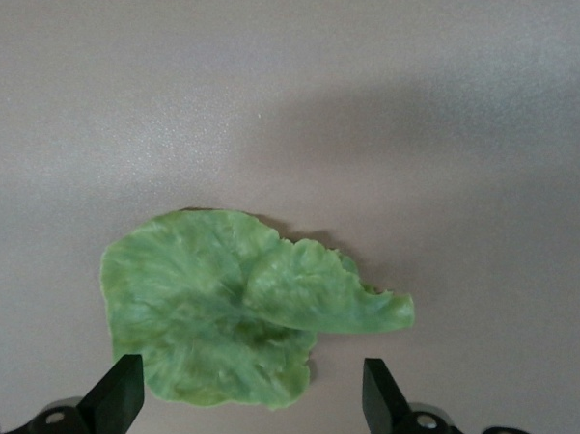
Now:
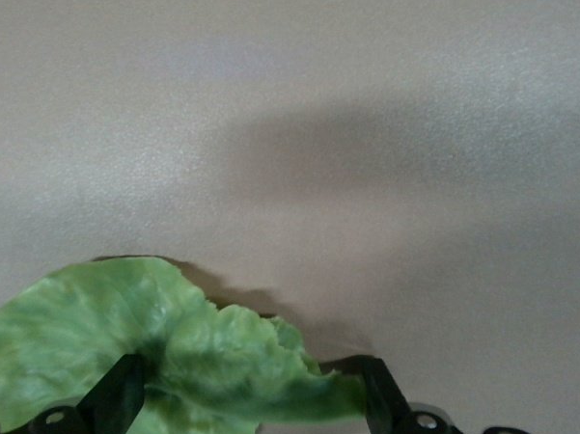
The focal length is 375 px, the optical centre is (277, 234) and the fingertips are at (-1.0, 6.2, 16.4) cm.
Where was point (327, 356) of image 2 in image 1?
[379, 279]
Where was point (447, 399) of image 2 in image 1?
[477, 317]
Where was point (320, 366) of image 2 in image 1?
[374, 287]
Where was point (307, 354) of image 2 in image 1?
[362, 279]
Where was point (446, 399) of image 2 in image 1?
[476, 317]
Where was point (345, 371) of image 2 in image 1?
[396, 291]
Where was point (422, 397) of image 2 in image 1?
[456, 315]
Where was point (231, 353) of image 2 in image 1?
[305, 278]
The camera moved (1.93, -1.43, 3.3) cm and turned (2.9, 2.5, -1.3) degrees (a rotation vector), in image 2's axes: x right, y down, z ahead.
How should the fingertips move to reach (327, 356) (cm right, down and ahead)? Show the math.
In image 1: (379, 279)
Lens distortion: small
Corrected for the turn = (379, 279) rotated by (-2.9, -2.5, 1.3) degrees = (361, 300)
Shift in y = 300 - 356 = -56 px
Pixels from centre = 300 - 234 = 66 px
Depth = (focal length * move down - pixels from centre * move ahead) / shift = (375 * (-1.43) - 66 * 3.3) / (-56) = (-536.25 - 217.8) / (-56) = -754.05 / (-56) = 13.5 cm
Right of the camera = (x - centre x) * depth / focal length = (327 - 277) * 13.5 / 375 = 1.8 cm
Down from the camera = (y - centre y) * depth / focal length = (356 - 234) * 13.5 / 375 = 4.4 cm
From the fingertips = (right, down, depth) - fingertips = (1.8, 4.4, 13.5) - (-1.0, 6.2, 16.4) = (2.8, -1.8, -2.9) cm
Between the fingers? no
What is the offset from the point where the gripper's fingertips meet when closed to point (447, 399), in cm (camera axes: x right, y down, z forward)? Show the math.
In image 1: (477, 317)
Lens distortion: small
Corrected for the turn = (477, 317) rotated by (-2.9, -2.5, 1.3) degrees = (457, 339)
Shift in y = 339 - 399 = -60 px
Pixels from centre = 339 - 234 = 105 px
Depth = (focal length * move down - pixels from centre * move ahead) / shift = (375 * (-1.43) - 105 * 3.3) / (-60) = (-536.25 - 346.5) / (-60) = -882.75 / (-60) = 14.7 cm
Right of the camera = (x - centre x) * depth / focal length = (447 - 277) * 14.7 / 375 = 6.7 cm
Down from the camera = (y - centre y) * depth / focal length = (399 - 234) * 14.7 / 375 = 6.5 cm
From the fingertips = (right, down, depth) - fingertips = (6.7, 6.5, 14.7) - (-1.0, 6.2, 16.4) = (7.7, 0.3, -1.7) cm
Between the fingers? no
